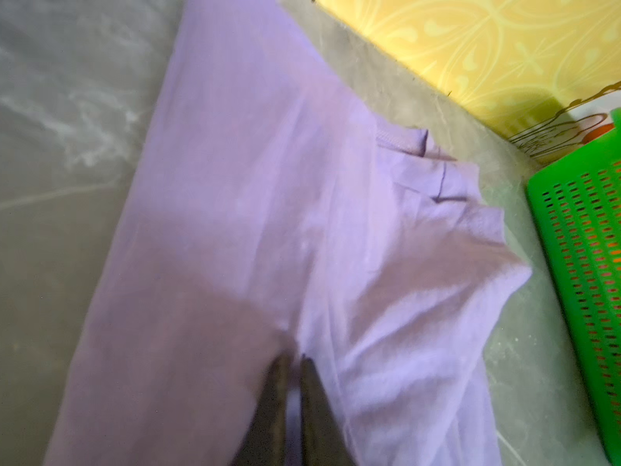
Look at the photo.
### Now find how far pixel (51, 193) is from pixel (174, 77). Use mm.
63 mm

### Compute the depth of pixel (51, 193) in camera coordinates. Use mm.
76 mm

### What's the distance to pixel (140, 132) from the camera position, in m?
0.096 m

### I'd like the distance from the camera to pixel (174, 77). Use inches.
4.1 in

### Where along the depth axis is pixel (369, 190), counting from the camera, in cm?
15.1 cm

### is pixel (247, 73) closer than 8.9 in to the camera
yep

